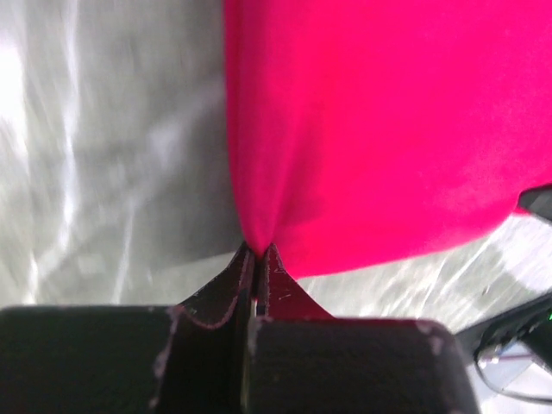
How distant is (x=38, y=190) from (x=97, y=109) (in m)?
0.032

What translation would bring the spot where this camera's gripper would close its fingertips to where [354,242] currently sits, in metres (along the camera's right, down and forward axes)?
(0.047, -0.001, 0.023)

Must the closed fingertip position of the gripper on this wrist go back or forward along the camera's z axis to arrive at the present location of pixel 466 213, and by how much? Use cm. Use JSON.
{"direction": "forward", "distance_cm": 4.8}

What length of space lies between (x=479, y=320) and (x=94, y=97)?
44.3 cm

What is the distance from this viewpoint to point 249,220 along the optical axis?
0.448 feet

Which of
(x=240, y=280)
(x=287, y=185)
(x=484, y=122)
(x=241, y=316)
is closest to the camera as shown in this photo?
(x=241, y=316)

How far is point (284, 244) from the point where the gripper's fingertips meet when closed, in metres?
0.011

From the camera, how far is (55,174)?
0.102 meters

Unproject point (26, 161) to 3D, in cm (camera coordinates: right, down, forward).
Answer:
(-7.2, -1.4, 9.6)

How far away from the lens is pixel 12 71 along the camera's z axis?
0.083m

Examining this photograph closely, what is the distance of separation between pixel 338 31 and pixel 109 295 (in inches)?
5.22

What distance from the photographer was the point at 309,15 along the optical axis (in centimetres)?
10.1

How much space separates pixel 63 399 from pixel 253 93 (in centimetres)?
9.8

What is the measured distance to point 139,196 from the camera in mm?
117

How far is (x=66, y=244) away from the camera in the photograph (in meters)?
0.117

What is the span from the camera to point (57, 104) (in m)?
0.091

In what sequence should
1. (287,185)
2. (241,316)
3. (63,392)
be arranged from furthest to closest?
(287,185), (241,316), (63,392)

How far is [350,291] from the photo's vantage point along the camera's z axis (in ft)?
0.719

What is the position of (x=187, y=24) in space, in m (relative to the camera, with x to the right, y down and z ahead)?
(-0.024, -0.051, 0.092)

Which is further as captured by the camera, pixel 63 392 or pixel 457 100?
pixel 457 100

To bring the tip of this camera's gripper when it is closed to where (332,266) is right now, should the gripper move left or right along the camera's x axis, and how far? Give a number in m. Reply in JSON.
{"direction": "right", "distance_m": 0.036}

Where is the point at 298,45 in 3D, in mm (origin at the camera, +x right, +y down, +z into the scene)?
(8, -52, 106)

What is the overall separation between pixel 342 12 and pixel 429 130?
7.0 cm

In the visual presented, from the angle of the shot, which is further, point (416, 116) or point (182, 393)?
point (416, 116)

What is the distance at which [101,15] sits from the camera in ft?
0.273
